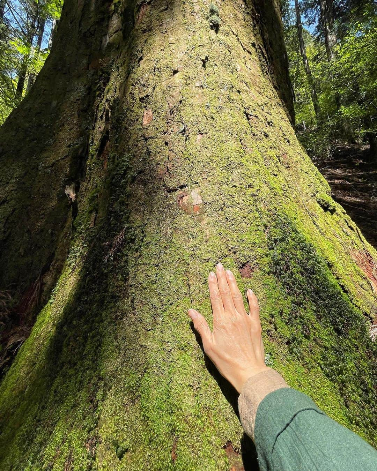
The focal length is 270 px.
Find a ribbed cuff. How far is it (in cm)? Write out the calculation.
Position in the image: (257, 396)
Edge pixels: (242, 425), (272, 369)
Span in pixels = sqrt((272 - 242)^2 + (425 - 369)^2) = 64 px
Actual span: about 8.5 cm
Distance from the camera = focal length * actual span / span in pixels = 270 * 8.5 / 64 = 35.9 cm
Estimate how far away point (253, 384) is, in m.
0.37
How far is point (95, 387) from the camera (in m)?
0.41
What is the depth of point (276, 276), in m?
0.46
